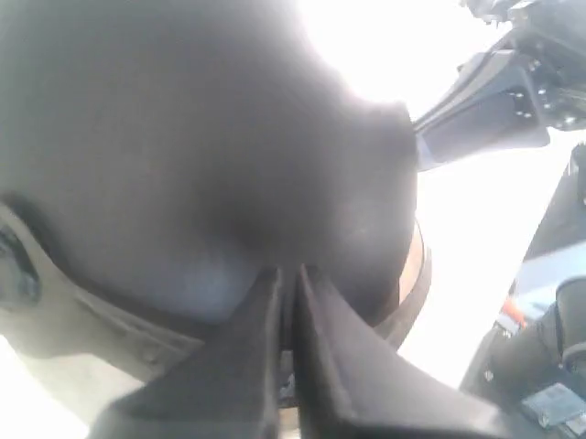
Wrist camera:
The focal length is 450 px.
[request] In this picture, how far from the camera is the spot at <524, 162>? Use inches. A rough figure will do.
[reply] 37
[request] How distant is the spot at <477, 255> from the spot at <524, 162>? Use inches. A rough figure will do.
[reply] 13
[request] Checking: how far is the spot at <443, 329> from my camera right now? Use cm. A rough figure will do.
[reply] 58
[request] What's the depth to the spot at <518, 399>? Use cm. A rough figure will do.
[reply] 54
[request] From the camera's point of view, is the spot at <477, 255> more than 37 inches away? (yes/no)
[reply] no
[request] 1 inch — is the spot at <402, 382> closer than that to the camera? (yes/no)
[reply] no
